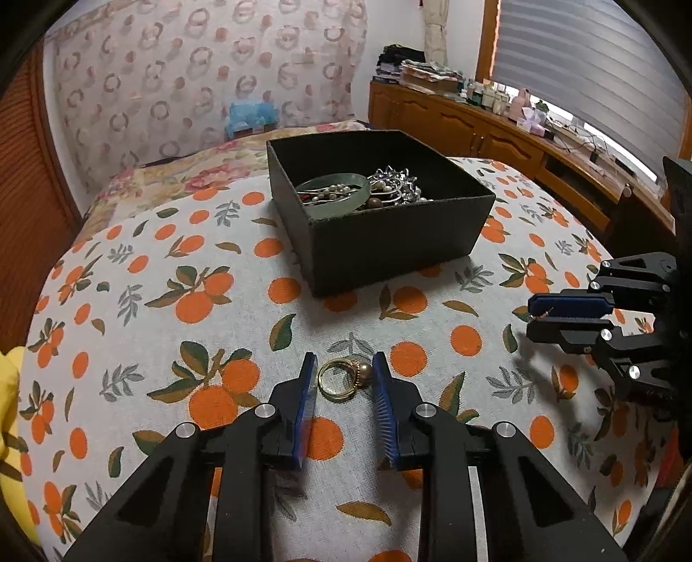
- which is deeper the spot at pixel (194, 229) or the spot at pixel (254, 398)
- the spot at pixel (194, 229)
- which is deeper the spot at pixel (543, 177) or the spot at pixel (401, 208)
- the spot at pixel (543, 177)
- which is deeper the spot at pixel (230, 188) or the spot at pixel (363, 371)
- the spot at pixel (230, 188)
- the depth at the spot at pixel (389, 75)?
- 1523 millimeters
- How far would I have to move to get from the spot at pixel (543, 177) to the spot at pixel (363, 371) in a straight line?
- 1355 millimeters
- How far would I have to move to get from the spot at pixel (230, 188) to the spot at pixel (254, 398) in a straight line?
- 206 millimeters
